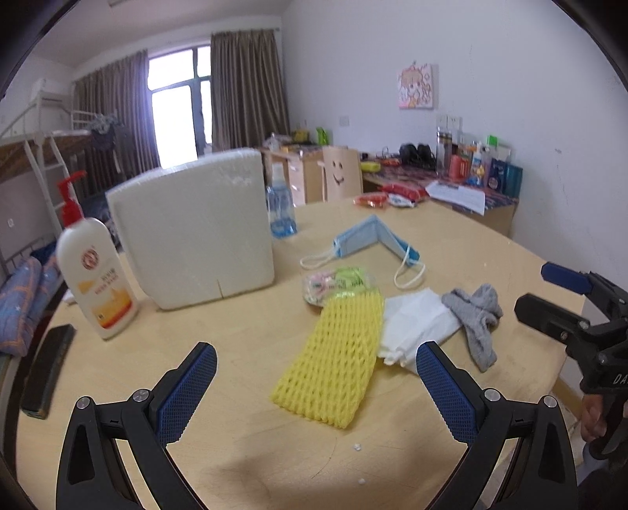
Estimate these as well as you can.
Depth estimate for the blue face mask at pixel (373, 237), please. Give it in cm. 37.6 centimetres.
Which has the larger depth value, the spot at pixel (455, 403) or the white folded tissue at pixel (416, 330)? The white folded tissue at pixel (416, 330).
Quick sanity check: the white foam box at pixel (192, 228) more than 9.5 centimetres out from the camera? Yes.
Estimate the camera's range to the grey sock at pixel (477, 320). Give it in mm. 188 millimetres.
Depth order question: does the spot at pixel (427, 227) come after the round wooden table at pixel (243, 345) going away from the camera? Yes.
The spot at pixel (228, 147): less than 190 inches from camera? Yes.
